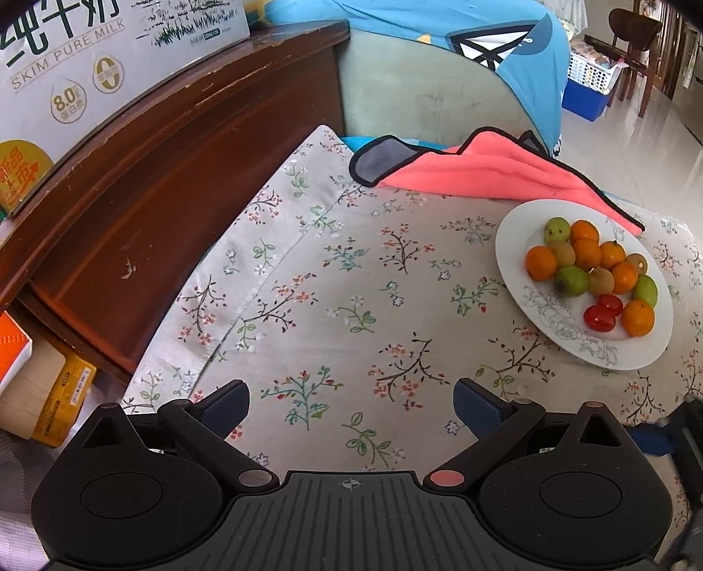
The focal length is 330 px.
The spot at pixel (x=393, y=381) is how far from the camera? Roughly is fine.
22 centimeters
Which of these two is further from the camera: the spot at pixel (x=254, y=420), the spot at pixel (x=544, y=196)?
the spot at pixel (x=544, y=196)
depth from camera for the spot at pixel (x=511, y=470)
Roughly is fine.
6 centimeters
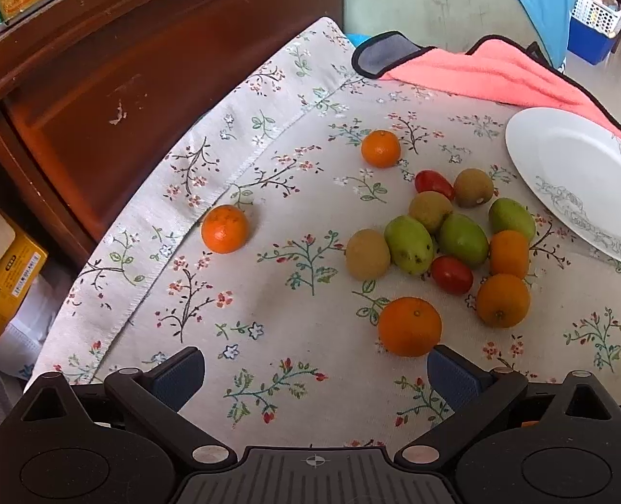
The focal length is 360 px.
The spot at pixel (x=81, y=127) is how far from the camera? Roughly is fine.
18 centimeters
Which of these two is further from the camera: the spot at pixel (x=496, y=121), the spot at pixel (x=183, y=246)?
the spot at pixel (x=496, y=121)
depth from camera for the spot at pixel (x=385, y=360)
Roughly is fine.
18 centimeters
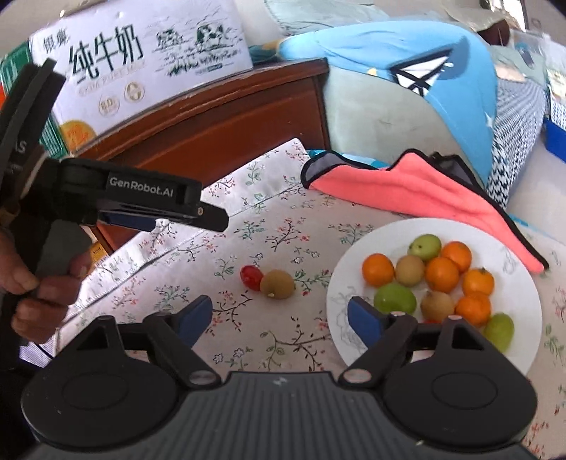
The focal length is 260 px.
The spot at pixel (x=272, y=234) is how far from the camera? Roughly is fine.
31 centimeters
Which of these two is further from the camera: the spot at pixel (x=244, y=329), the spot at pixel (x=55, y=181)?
the spot at pixel (x=244, y=329)
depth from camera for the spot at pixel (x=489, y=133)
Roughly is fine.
24 centimeters
